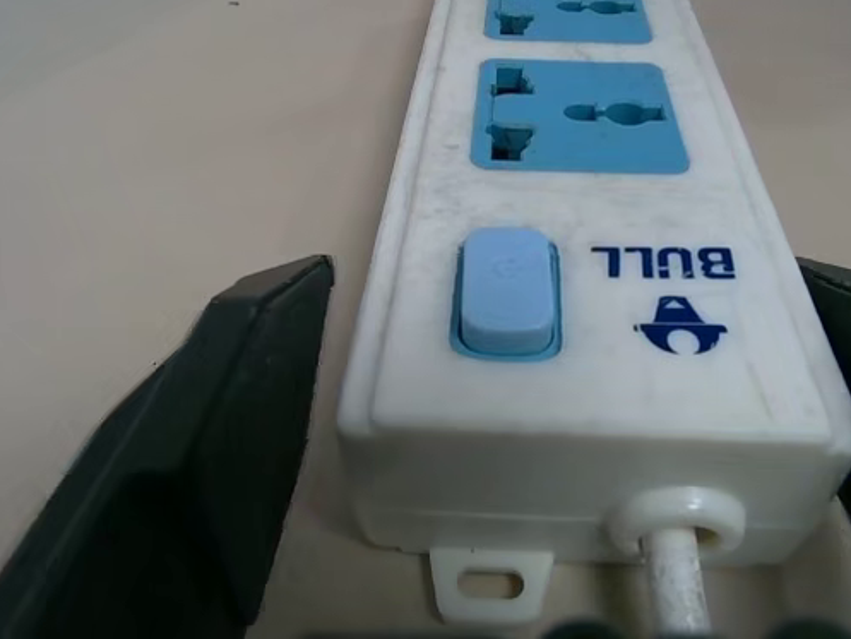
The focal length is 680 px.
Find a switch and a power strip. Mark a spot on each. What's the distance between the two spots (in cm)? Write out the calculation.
Switch: at (509, 278), depth ≈ 8.0 cm
Power strip: at (593, 377), depth ≈ 7.4 cm
Offset across the image ≈ 1.4 cm
Depth offset = 8.0 − 7.4 = 0.6 cm
Distance = √(offset across the image² + depth offset²) = √(1.4² + 0.6²) = 1.5 cm
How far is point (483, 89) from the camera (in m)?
0.116
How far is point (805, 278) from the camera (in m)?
0.091
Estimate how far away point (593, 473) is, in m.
0.075
